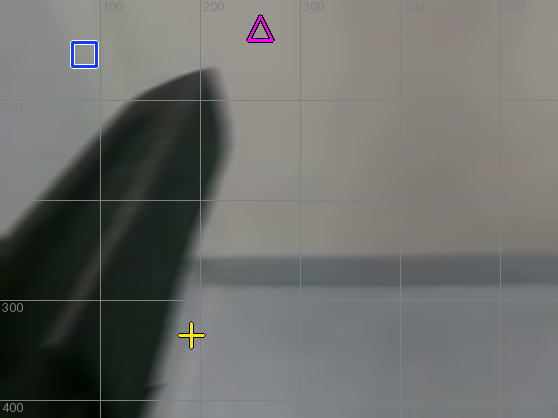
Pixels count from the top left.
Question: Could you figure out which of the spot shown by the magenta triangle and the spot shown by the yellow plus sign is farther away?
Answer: The spot shown by the yellow plus sign is the farther one.

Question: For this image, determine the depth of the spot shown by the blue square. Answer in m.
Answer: That's 0.684 meters.

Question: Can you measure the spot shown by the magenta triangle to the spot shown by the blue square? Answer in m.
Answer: It comes to 0.129 meters.

